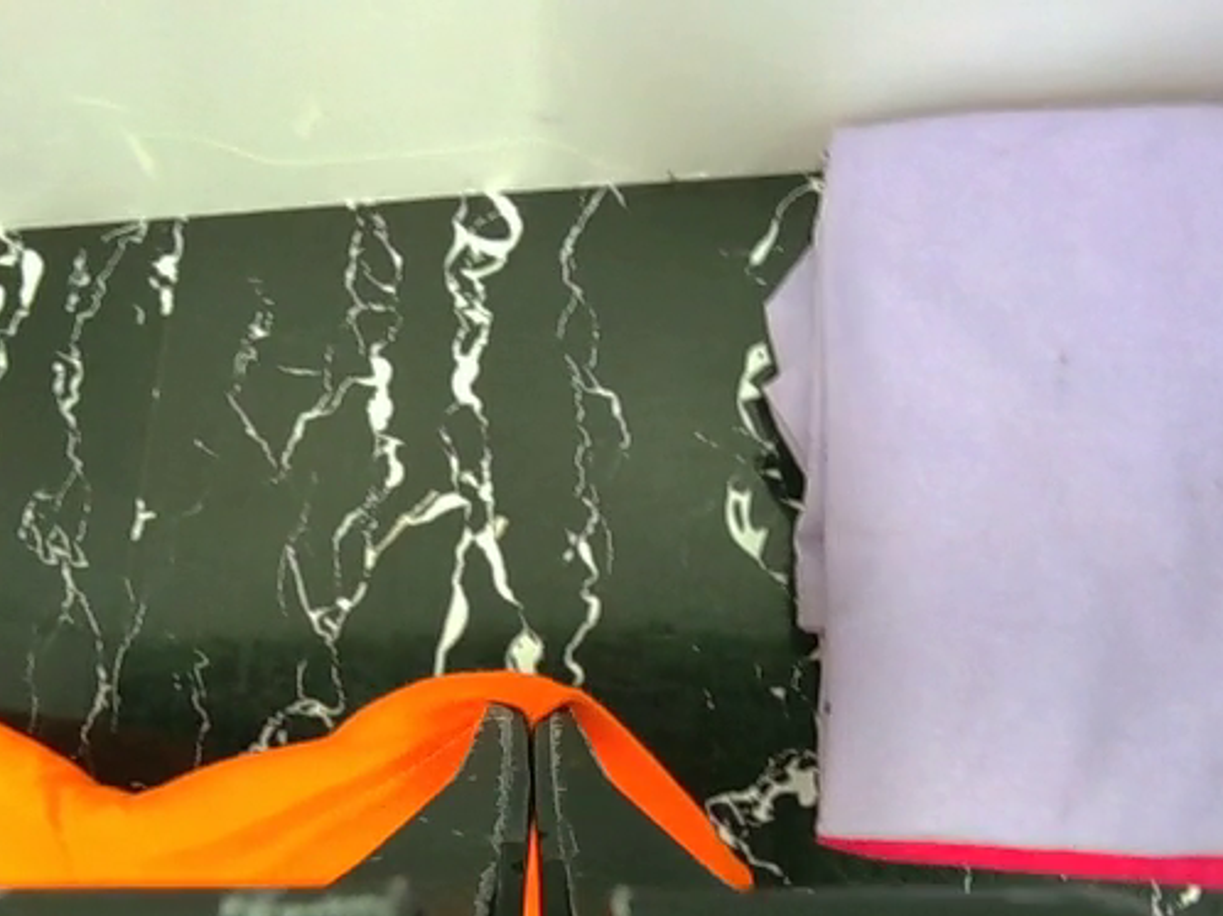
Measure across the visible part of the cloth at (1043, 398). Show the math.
Physical size ≈ 23.2 cm
Opposite edges: (1043, 114), (1043, 870)
Apparent size = 870 - 114 = 756 px
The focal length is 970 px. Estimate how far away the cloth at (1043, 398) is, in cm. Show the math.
Distance = focal length × physical size / apparent size = 970 × 23.2 / 756 = 29.8 cm
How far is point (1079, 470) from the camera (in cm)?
27.3
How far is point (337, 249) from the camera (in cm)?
38.0
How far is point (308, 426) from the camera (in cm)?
36.3
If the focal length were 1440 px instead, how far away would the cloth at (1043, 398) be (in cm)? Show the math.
Distance = focal length × physical size / apparent size = 1440 × 23.2 / 756 = 44.2 cm
